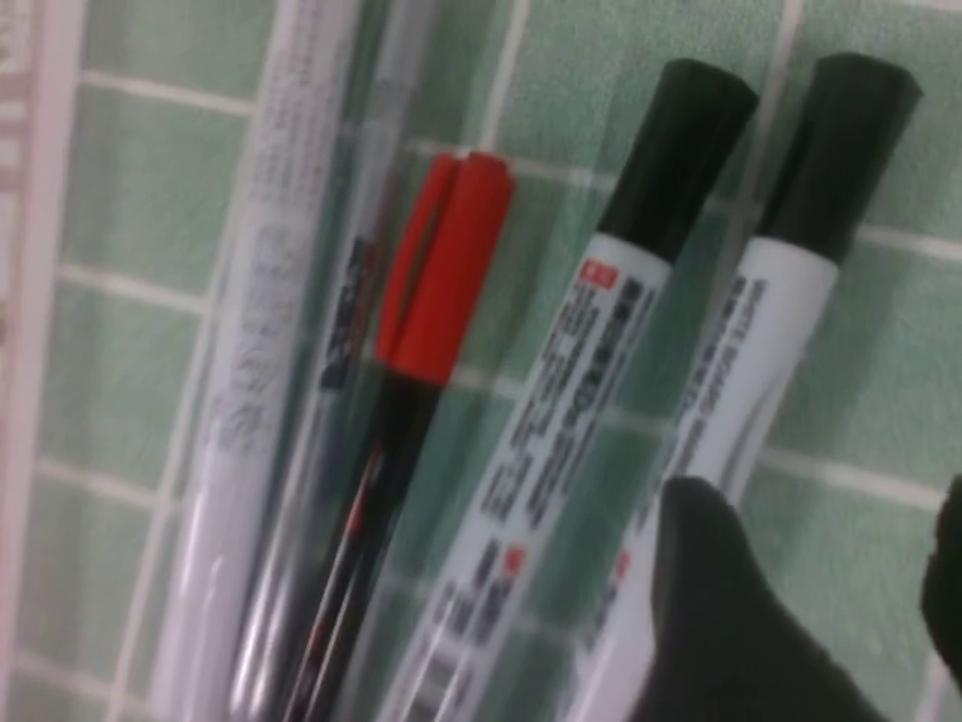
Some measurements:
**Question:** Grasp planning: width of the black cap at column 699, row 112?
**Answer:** The physical width of the black cap at column 699, row 112 comes out to 1.5 cm.

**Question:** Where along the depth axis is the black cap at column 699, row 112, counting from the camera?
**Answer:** The depth of the black cap at column 699, row 112 is 15.2 cm.

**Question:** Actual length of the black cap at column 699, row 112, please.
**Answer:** Based on the photo, the length of the black cap at column 699, row 112 is estimated at 3.2 cm.

